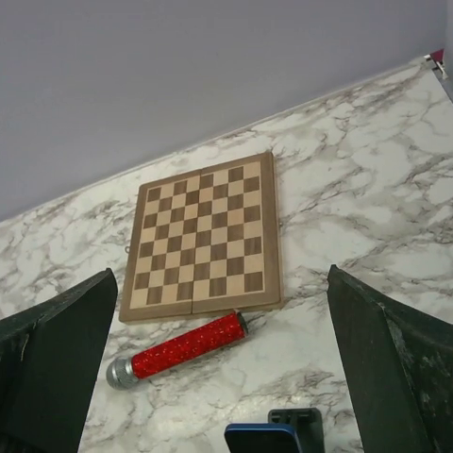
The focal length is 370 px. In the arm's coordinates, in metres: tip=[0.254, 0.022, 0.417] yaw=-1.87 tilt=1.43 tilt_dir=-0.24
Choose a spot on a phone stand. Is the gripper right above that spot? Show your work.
Phone stand: at (305, 420)
Spot straight below the gripper: (350, 398)
Offset right in the image ≈ -0.057 m
Offset up in the image ≈ -0.025 m
Image right, in the arm's axes = (cos(yaw), sin(yaw)) = (cos(-1.87), sin(-1.87)) = (-0.295, -0.956)
Image up, in the arm's axes = (-sin(yaw), cos(yaw)) = (0.956, -0.295)
Move = offset right × image right + offset up × image up = -0.057 × (-0.295, -0.956) + (-0.025) × (0.956, -0.295) = (-0.007, 0.062) m
Target = tip + move = (0.254, 0.022) + (-0.007, 0.062) = (0.247, 0.084) m
Length of the move = √((-0.007)² + 0.062²) = 0.062 m
Lined up (within 0.02 m)? 0.062 ≥ 0.02, so no
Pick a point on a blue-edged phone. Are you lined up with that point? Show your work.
Blue-edged phone: at (244, 438)
Spot straight below the gripper: (350, 398)
Offset right in the image ≈ -0.087 m
Offset up in the image ≈ -0.049 m
Image right, in the arm's axes = (cos(yaw), sin(yaw)) = (cos(-1.87), sin(-1.87)) = (-0.295, -0.956)
Image up, in the arm's axes = (-sin(yaw), cos(yaw)) = (0.956, -0.295)
Move = offset right × image right + offset up × image up = -0.087 × (-0.295, -0.956) + (-0.049) × (0.956, -0.295) = (-0.021, 0.098) m
Target = tip + move = (0.254, 0.022) + (-0.021, 0.098) = (0.233, 0.120) m
Length of the move = √((-0.021)² + 0.098²) = 0.100 m
Lined up (within 0.02 m)? 0.100 ≥ 0.02, so no
